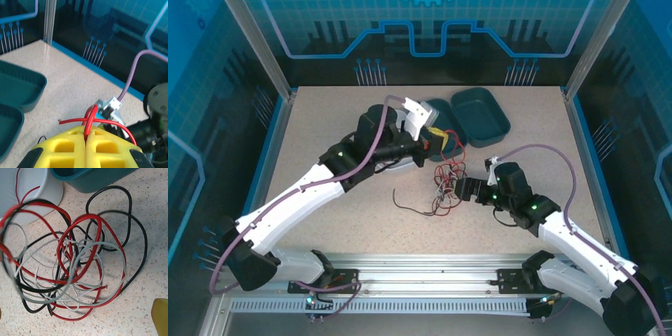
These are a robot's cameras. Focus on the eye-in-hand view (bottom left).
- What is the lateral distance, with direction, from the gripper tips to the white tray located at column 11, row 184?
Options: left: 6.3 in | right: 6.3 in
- left: 6.3 in
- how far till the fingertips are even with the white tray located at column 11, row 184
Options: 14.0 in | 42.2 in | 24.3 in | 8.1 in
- 14.0 in
